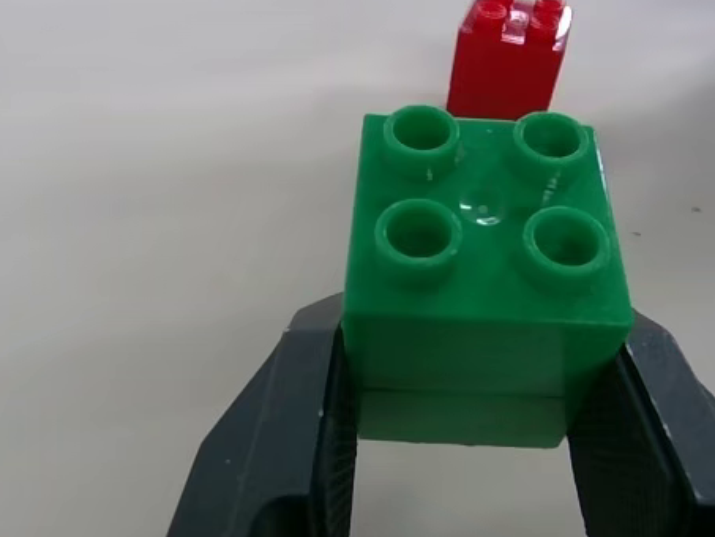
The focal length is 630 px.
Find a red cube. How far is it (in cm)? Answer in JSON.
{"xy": [510, 48], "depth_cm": 18.4}
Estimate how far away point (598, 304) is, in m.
0.071
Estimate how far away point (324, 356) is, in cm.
7.5
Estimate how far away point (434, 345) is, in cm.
7.4
